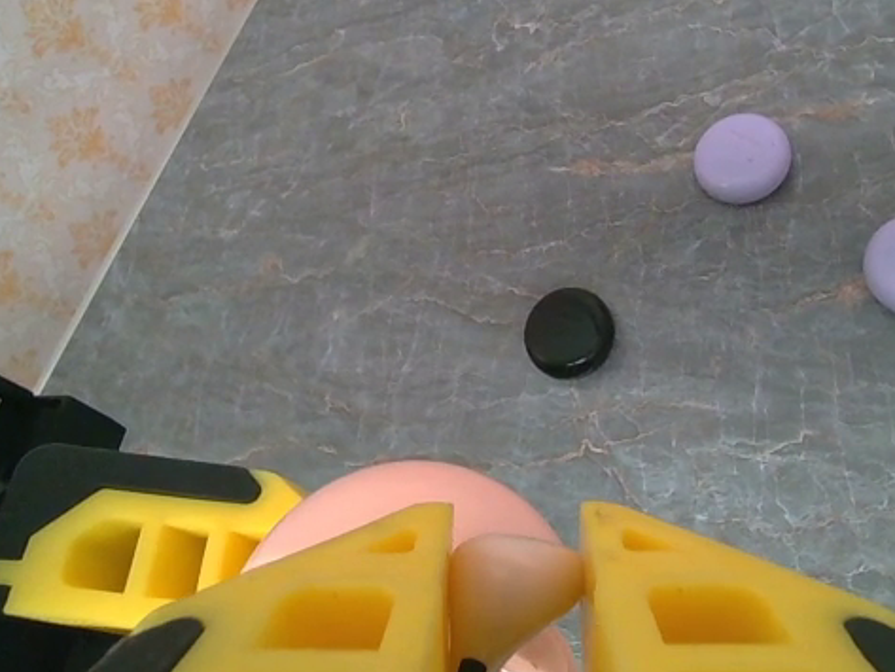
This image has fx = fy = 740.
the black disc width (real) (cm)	4.8
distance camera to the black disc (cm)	38.7
